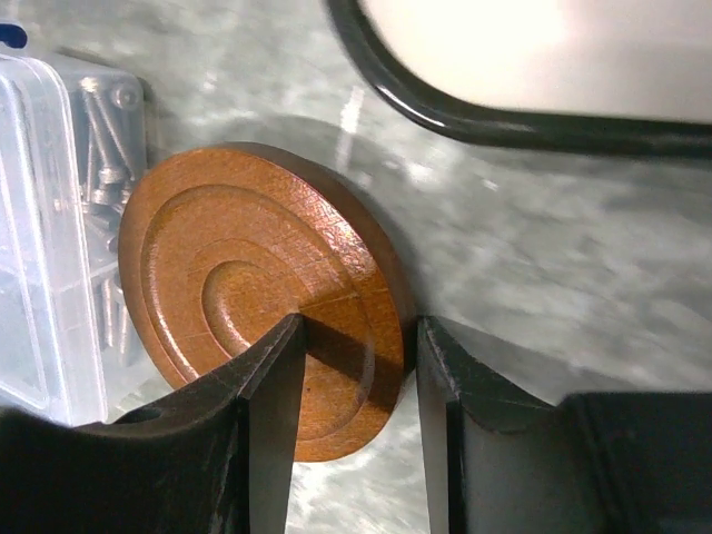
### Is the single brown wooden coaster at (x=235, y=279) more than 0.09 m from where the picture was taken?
yes

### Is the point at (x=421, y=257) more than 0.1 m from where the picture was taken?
yes

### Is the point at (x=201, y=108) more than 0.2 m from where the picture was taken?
no

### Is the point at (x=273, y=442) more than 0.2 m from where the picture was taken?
no

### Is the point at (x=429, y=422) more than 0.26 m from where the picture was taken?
no

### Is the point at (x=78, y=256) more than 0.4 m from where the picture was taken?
no

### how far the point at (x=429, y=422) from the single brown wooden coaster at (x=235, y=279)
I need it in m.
0.079 m

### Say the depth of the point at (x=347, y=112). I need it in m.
0.137 m

